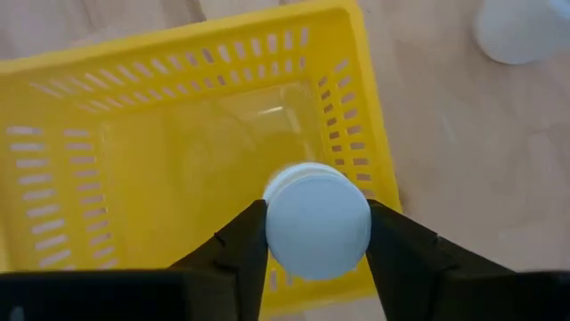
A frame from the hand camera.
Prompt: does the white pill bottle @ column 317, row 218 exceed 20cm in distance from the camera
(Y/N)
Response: N

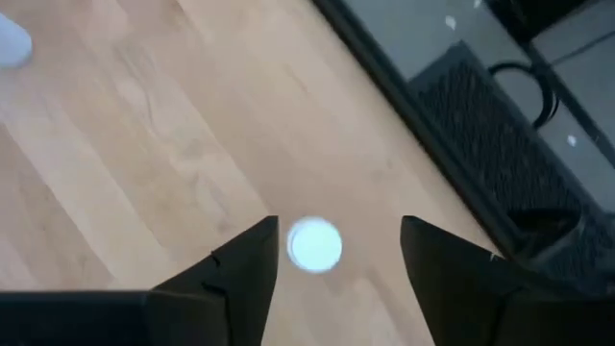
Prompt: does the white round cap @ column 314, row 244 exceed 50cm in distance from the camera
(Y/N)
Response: N

